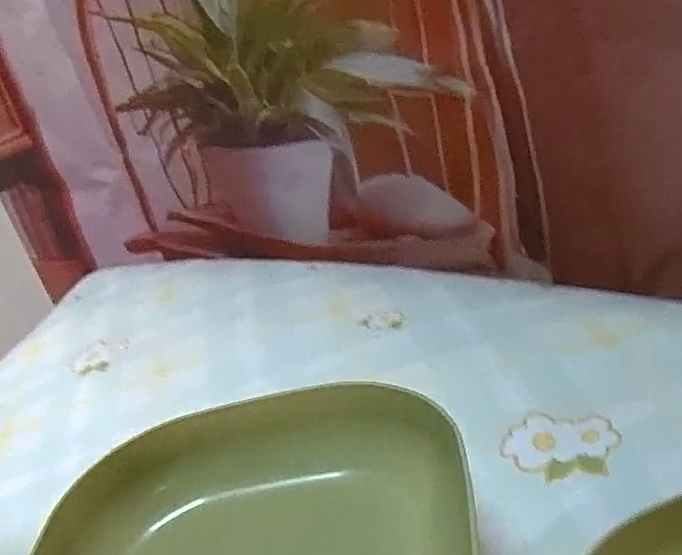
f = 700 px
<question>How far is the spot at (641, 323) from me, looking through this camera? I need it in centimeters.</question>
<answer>32.7 cm</answer>
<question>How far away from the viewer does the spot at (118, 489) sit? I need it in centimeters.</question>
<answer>22.4 cm</answer>
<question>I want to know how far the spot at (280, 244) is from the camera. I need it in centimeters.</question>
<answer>60.4 cm</answer>
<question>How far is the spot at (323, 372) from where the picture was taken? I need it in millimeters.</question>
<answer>360 mm</answer>
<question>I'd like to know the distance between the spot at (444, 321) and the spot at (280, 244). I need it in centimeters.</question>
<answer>25.9 cm</answer>
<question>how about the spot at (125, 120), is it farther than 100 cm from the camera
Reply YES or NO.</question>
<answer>NO</answer>
